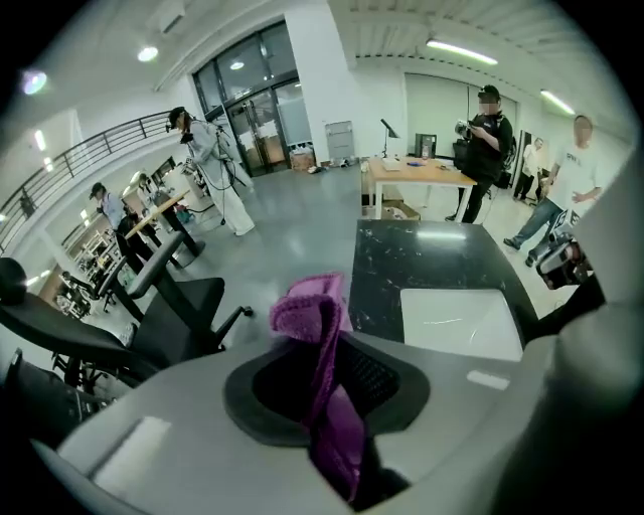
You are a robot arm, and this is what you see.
For this photo, is the cloth at <324, 342> or pixel <312, 137> closer to the camera? Answer in a sentence.
That would be the cloth at <324, 342>.

For this photo, is pixel <285, 207> or pixel <294, 163> closer to the camera? Answer in a sentence.
That would be pixel <285, 207>.

For this photo, is pixel <305, 128> or pixel <262, 195> closer to the camera? Answer in a sentence.
That would be pixel <262, 195>.

